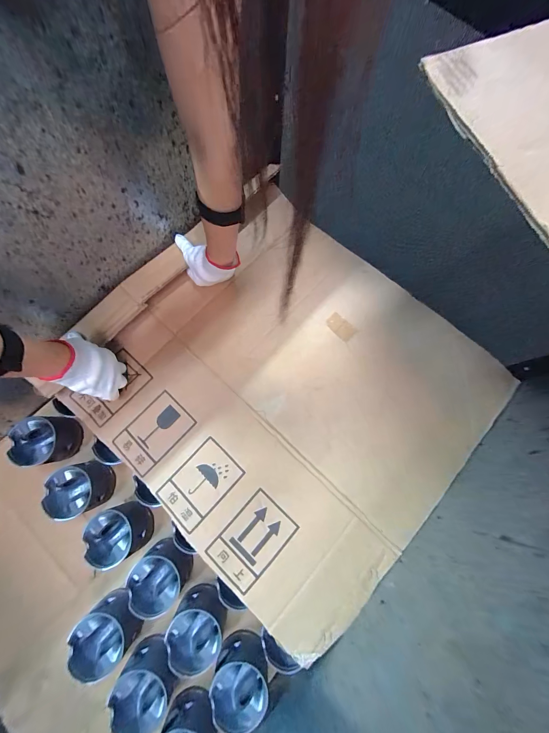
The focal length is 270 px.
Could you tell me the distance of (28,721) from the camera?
1.472ft

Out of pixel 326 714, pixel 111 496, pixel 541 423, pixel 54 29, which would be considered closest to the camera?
pixel 54 29

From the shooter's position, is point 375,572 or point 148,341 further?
point 148,341

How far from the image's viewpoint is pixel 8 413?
1.763 feet

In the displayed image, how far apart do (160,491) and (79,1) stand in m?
0.592

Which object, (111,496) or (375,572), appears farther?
(111,496)

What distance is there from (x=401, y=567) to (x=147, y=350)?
58.9 centimetres

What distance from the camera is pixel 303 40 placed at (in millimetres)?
385

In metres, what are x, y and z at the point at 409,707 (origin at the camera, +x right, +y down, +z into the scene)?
(0.141, 0.356, 0.281)

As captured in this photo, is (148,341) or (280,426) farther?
(148,341)

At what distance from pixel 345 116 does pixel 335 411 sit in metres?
0.488

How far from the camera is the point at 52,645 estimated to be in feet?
1.575

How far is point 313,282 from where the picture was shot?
22.51 inches

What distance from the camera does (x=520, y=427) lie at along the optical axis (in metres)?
0.452

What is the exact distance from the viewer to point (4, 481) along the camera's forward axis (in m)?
0.569

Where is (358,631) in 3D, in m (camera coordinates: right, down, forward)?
(0.125, 0.396, 0.403)

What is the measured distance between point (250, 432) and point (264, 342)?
0.176 metres

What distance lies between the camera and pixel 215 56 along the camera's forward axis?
0.224 m

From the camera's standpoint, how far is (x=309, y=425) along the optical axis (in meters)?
0.481

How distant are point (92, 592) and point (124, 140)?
743 millimetres

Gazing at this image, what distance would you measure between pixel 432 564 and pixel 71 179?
719mm

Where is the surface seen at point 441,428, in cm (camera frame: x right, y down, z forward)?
(30.9, 11.4, 49.8)

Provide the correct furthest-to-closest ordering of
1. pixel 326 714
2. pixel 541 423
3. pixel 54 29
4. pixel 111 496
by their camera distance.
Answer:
pixel 111 496
pixel 541 423
pixel 326 714
pixel 54 29
